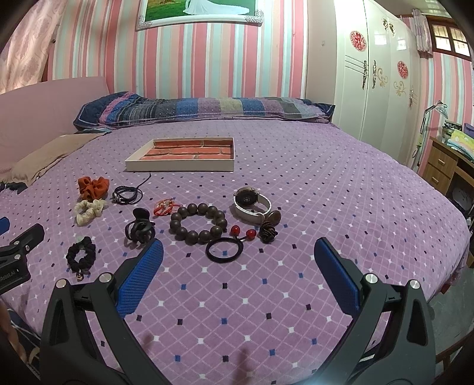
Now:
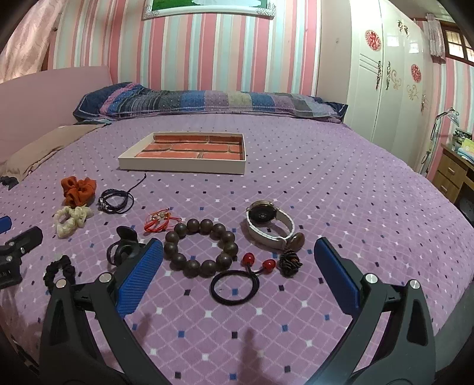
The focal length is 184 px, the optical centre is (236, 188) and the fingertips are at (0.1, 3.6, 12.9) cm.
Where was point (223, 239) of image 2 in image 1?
[216, 216]
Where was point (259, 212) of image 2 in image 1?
[243, 197]
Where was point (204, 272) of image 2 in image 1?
[201, 240]
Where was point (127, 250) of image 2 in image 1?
[141, 227]
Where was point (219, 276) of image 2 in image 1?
[213, 242]
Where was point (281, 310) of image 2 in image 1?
[261, 267]
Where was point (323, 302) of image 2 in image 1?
[296, 262]
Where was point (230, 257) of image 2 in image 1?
[221, 229]
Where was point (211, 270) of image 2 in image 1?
[206, 239]
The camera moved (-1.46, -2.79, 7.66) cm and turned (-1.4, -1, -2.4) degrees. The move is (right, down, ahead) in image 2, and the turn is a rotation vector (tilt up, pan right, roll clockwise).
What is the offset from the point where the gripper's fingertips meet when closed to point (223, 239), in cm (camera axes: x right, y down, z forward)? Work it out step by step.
Match in image 1: (216, 216)
Lens distortion: small
With the camera's turn undone = (216, 216) rotated by (1.4, 1, 2.4) degrees = (218, 211)
Parallax in y = 211 - 239 = -28 px
Pixels from centre = 211 - 188 = 23 px
Depth = (focal length * move down - pixels from centre * move ahead) / parallax = (184 * (-2.79) - 23 * 7.66) / (-28) = (-513.36 - 176.18) / (-28) = -689.54 / (-28) = 24.6 cm
Right of the camera ~ -1.7 cm
Down from the camera ~ 7.0 cm
From the fingertips = (right, down, depth) - fingertips = (-1.7, 7.0, 24.6) - (0.1, 3.6, 12.9) = (-1.8, 3.4, 11.7) cm
Between the fingers? no
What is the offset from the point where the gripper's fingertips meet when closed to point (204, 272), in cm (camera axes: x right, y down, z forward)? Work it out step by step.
Match in image 1: (201, 240)
Lens distortion: too large to triangulate
Estimated depth ~ 19.5 cm
Right of the camera ~ -3.7 cm
Down from the camera ~ 9.8 cm
From the fingertips = (right, down, depth) - fingertips = (-3.7, 9.8, 19.5) - (0.1, 3.6, 12.9) = (-3.8, 6.2, 6.6) cm
Between the fingers? no
